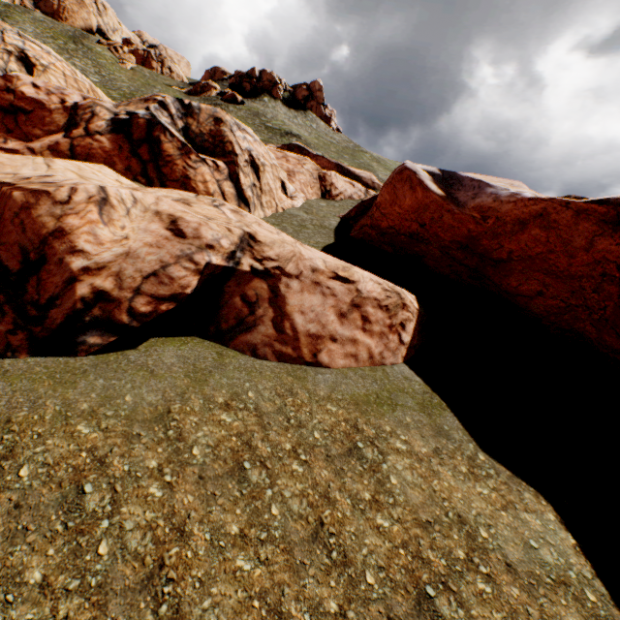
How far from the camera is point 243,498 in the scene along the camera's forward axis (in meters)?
6.45

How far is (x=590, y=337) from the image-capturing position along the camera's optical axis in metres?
14.7

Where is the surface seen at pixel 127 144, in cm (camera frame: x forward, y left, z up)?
(1697, 1000, 904)

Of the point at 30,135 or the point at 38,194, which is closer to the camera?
the point at 38,194

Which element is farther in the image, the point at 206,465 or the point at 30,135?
the point at 30,135

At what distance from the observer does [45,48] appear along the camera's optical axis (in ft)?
74.7

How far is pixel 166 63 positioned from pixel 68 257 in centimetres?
7962

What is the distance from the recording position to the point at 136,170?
667 inches

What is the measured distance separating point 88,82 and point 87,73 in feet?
105

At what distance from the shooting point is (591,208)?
1252 centimetres

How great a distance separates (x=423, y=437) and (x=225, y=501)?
5.62 meters

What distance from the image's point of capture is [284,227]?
2131cm

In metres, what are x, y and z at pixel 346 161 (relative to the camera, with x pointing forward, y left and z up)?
(47.56, -5.57, 22.82)

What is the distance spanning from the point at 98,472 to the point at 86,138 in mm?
17574

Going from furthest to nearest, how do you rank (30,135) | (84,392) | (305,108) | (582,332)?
(305,108), (30,135), (582,332), (84,392)

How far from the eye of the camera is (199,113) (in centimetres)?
2011

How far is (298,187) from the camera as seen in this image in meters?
28.2

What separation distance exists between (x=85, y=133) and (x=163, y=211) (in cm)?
1137

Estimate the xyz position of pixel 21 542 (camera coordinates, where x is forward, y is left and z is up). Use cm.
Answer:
(501, 466, -376)

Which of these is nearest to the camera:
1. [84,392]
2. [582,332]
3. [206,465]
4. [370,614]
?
[370,614]

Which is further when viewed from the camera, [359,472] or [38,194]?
[38,194]

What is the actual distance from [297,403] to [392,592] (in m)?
4.49

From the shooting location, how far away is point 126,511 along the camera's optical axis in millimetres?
5707
